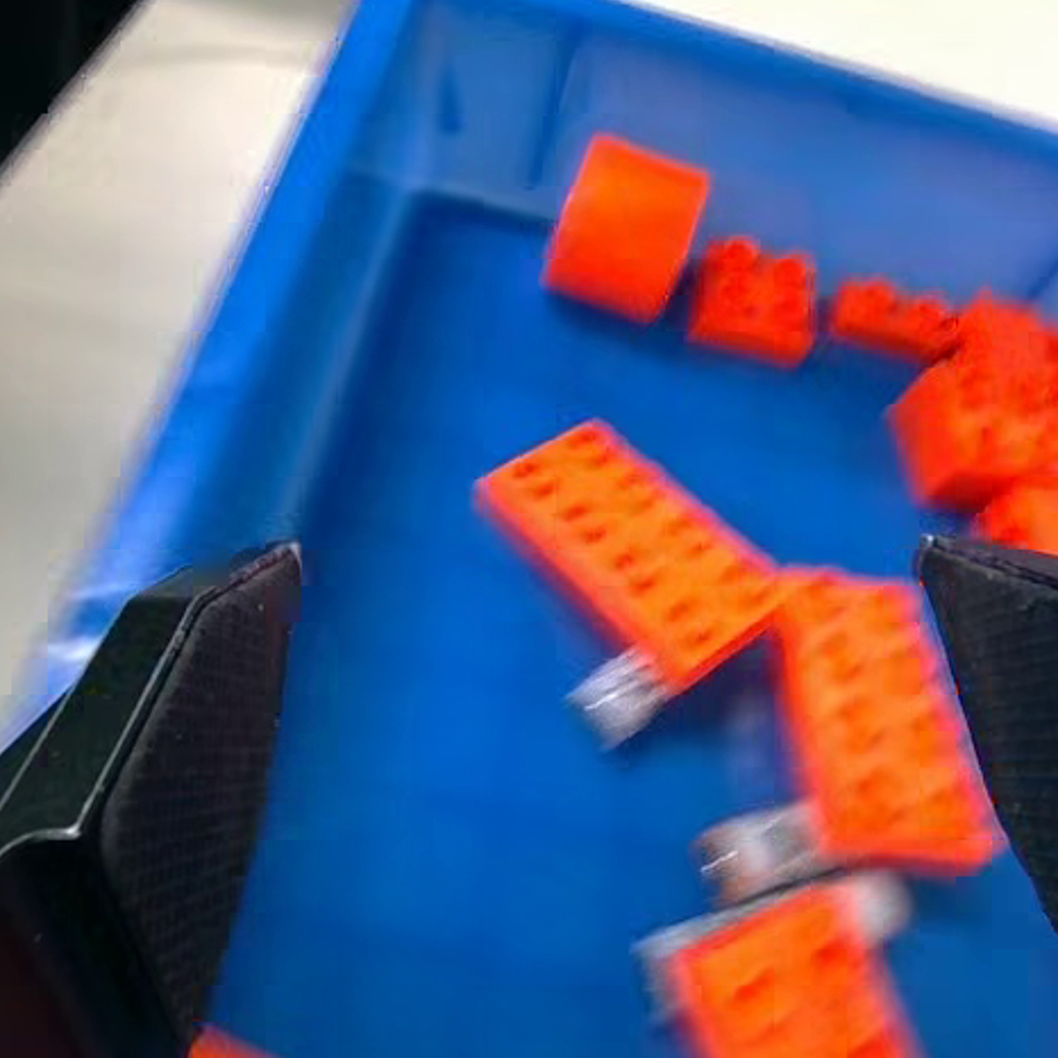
**What's the actual width across the orange block at <616, 253>? (Unit: cm) Answer in JSON.**
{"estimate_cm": 3.3}

